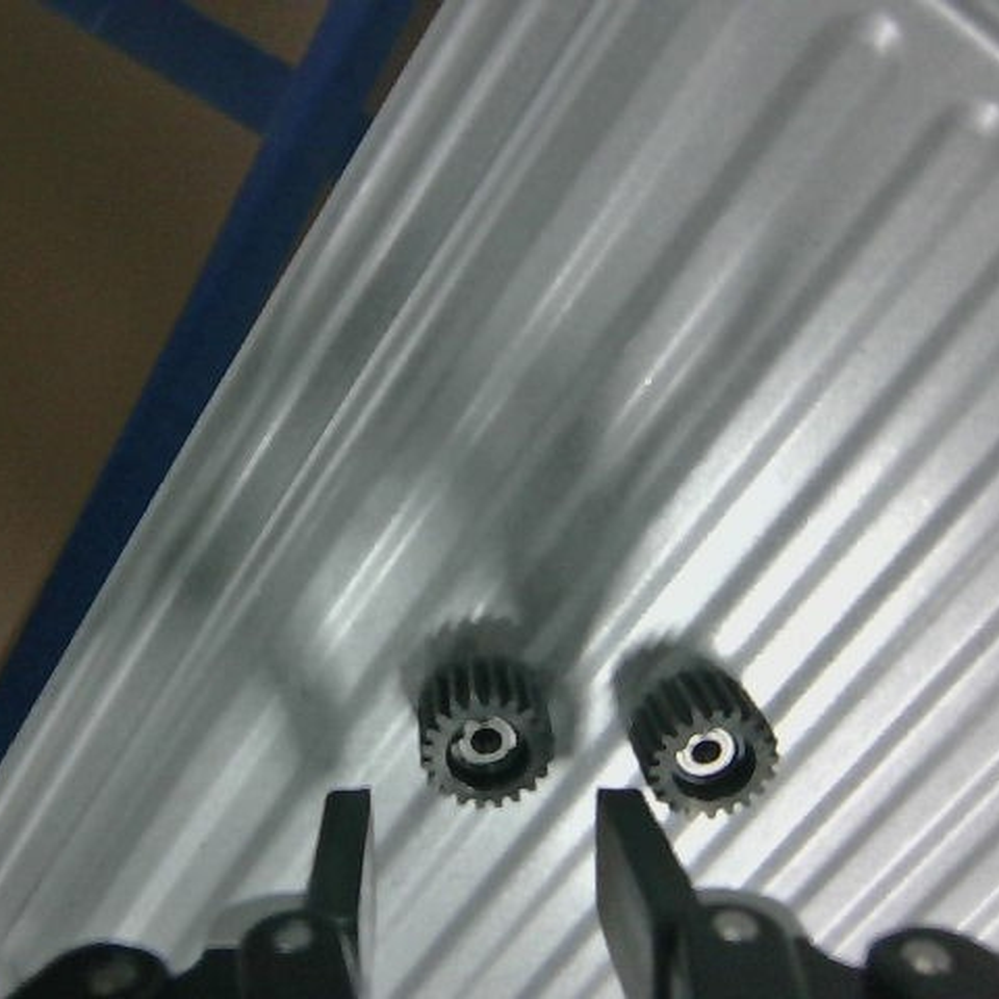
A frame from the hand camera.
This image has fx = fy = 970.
I need the width of the small black toothed bearing gear at (483, 723). In cm, please. Just the number. 2.0
Depth estimate for the small black toothed bearing gear at (483, 723), please. In cm, please. Just the number. 15.4
